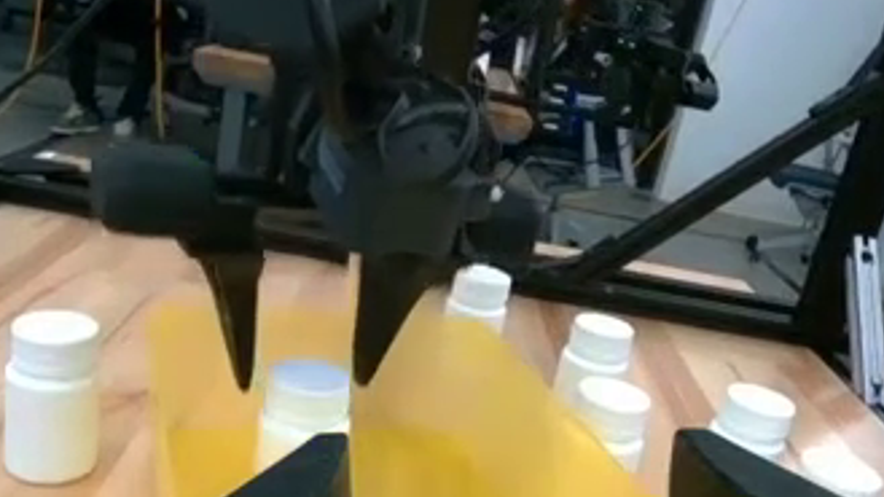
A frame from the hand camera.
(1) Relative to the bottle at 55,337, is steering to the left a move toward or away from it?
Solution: toward
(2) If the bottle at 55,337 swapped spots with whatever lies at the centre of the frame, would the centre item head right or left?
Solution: left
